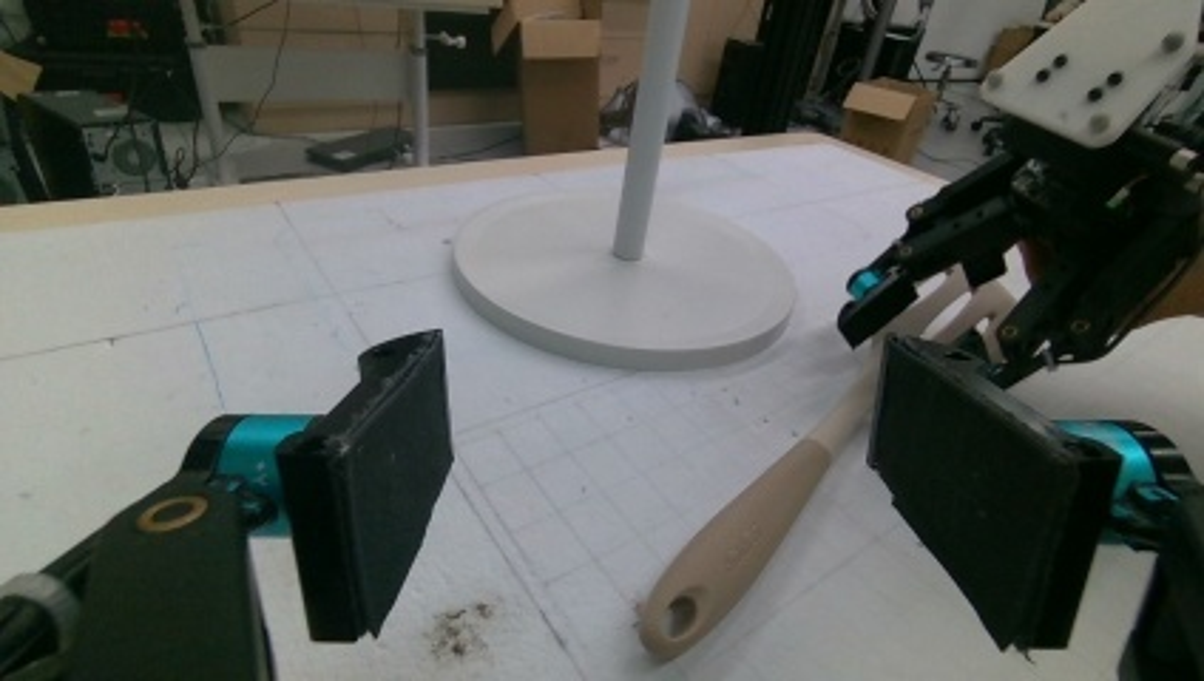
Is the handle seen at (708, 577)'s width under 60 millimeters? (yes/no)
yes

